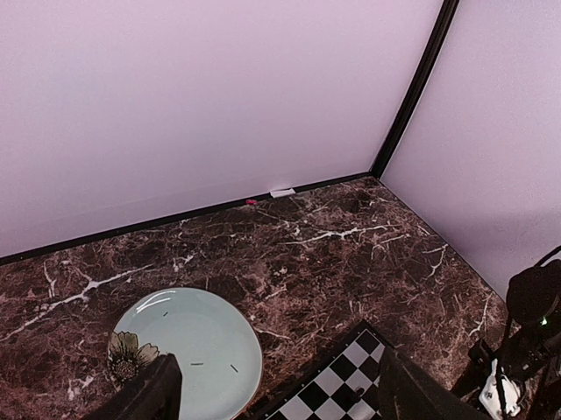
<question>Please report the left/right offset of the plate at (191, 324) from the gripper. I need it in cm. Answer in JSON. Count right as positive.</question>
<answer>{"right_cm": -11.4}</answer>
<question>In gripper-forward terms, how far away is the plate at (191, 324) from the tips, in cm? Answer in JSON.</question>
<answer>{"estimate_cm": 22.1}</answer>
